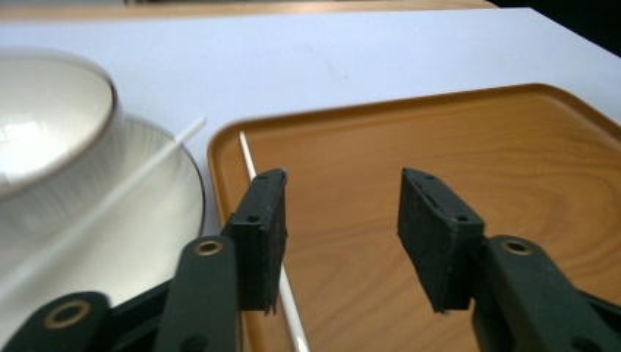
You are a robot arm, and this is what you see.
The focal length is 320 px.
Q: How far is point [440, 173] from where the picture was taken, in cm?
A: 24.8 centimeters.
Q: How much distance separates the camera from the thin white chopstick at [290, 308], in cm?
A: 16.5 centimeters.
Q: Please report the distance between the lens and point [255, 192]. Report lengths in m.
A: 0.090 meters.
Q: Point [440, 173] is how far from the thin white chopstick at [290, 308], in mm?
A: 156 millimeters.
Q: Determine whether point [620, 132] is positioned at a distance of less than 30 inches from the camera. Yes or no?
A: Yes.
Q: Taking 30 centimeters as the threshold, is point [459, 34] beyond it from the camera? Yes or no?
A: Yes.
